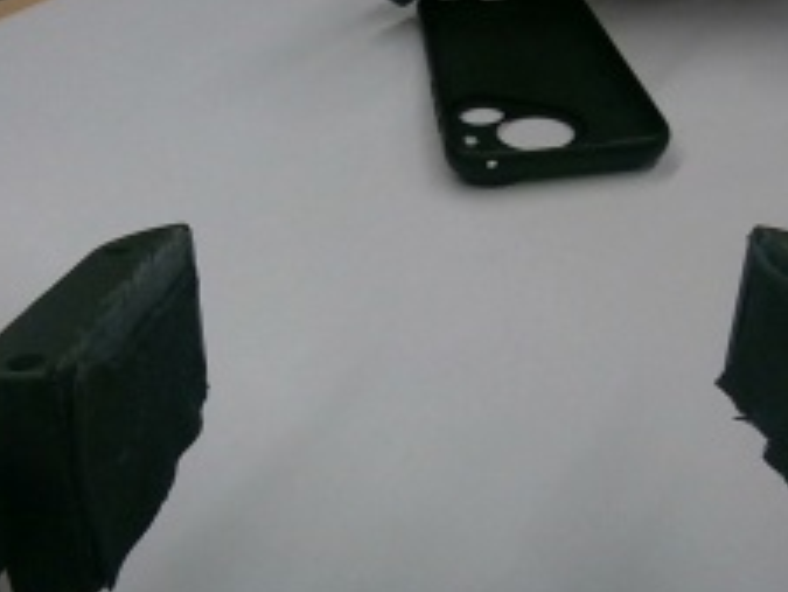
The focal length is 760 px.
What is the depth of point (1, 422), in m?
0.07
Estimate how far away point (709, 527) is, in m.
0.17
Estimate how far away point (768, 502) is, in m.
0.17
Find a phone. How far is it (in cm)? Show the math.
Pixel: (534, 78)
Endpoints: (431, 93), (629, 68)
Apparent size = √((629 − 431)² + (93 − 68)²) = 200 px
Actual size ≈ 8.2 cm
Depth = focal length × actual size / apparent size = 760 × 8.2 / 200 = 31.2 cm
